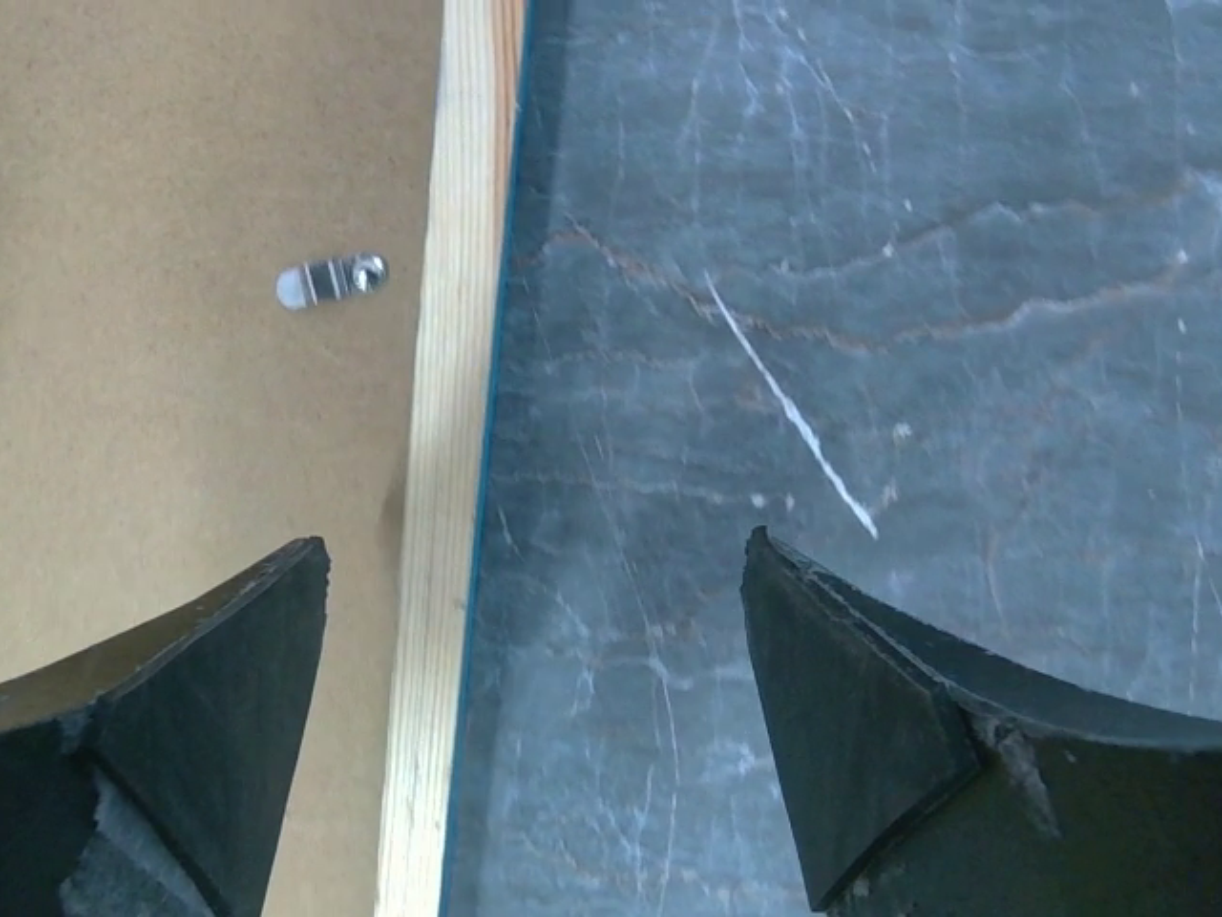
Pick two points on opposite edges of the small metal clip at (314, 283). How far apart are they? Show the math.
Real size ≈ 2.3 cm
Edges: (275, 293), (387, 266)
Apparent size = √((387 - 275)² + (293 - 266)²) = 115 px
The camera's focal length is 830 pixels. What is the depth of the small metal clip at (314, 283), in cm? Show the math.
Depth = focal length · real size / apparent size = 830 · 2.3 / 115 = 16.6 cm
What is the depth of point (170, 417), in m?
0.173
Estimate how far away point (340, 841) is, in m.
0.191
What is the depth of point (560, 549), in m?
0.186
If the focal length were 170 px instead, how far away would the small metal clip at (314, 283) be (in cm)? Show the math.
Depth = focal length · real size / apparent size = 170 · 2.3 / 115 = 3.4 cm
